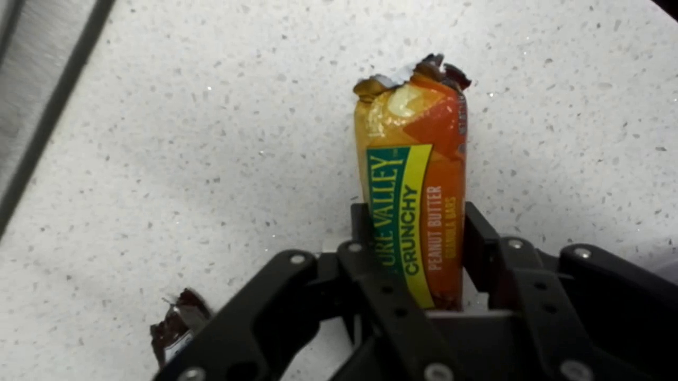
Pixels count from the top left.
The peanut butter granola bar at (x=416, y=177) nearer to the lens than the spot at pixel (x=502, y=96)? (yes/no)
Yes
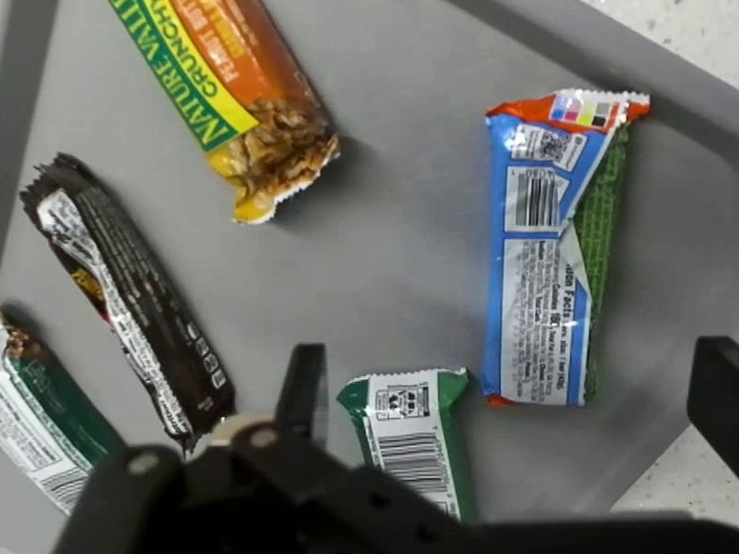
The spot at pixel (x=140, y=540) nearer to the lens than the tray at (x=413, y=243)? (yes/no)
Yes
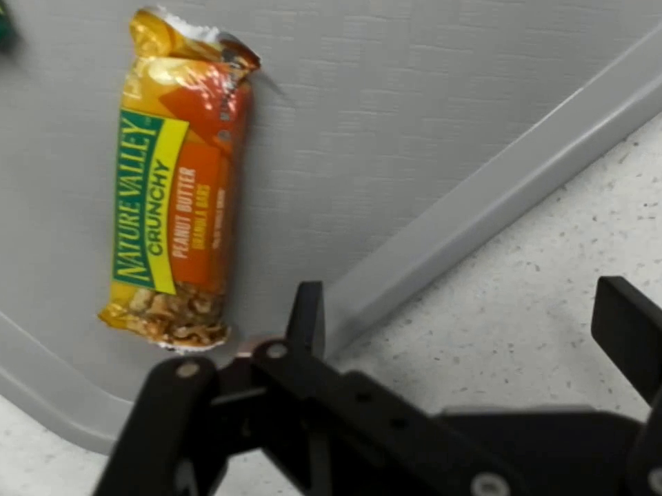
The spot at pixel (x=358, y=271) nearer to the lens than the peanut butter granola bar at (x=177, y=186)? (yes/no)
No
